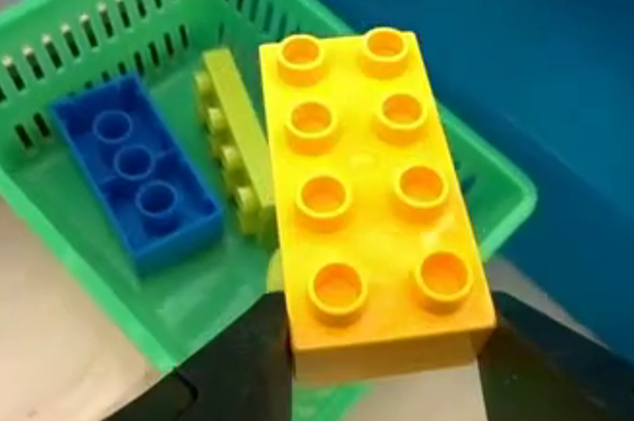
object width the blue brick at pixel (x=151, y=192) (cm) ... 3
